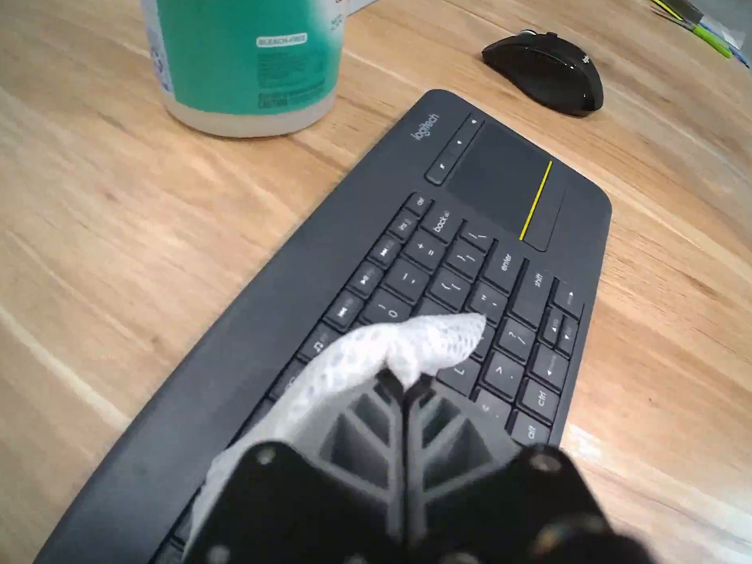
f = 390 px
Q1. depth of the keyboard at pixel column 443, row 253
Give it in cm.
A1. 17.8 cm.

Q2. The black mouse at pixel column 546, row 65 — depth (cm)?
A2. 28.6 cm.

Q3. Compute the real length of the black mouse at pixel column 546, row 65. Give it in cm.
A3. 9.6 cm.

